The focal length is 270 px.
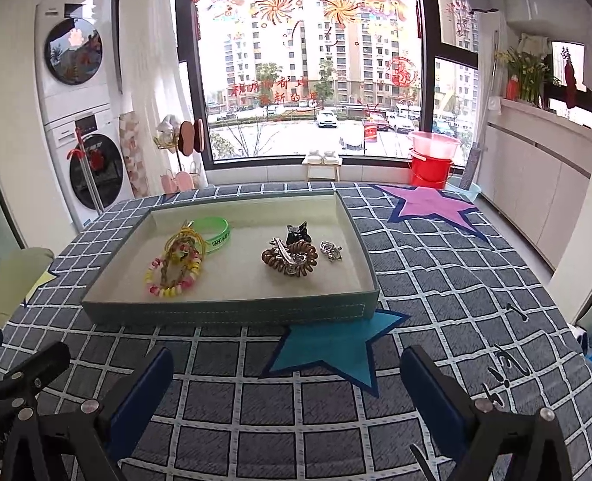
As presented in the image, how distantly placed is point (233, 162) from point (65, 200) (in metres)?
1.302

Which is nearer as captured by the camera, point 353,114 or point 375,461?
point 375,461

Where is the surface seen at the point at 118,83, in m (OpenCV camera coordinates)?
(-1.388, -1.326, 1.539)

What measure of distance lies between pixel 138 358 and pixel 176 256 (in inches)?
5.20

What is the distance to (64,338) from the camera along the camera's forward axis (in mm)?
201

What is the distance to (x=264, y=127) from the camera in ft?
6.527

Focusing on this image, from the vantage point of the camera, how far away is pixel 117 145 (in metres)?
1.489

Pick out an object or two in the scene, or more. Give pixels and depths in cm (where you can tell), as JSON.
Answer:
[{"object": "brown coiled hair tie", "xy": [291, 257]}, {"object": "black clip", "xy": [296, 232], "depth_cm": 31.8}, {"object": "green band", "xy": [216, 233]}, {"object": "whole blue star", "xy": [328, 349], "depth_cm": 20.2}, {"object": "shallow grey-green tray", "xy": [227, 312], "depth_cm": 21.1}]

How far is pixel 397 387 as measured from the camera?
0.167m

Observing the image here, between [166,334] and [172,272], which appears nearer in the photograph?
[166,334]

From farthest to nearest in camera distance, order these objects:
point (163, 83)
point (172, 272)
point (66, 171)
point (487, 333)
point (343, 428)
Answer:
point (163, 83) > point (66, 171) > point (172, 272) > point (487, 333) > point (343, 428)

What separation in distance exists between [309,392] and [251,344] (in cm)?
6.5

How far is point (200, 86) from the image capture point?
69.19 inches

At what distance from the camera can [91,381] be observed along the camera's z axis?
164 millimetres

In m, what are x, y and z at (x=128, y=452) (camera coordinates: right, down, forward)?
(-0.051, 0.063, 0.051)

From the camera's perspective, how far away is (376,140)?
196.9 centimetres

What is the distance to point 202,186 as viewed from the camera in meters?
2.017

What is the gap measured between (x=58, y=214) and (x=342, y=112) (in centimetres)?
192.6
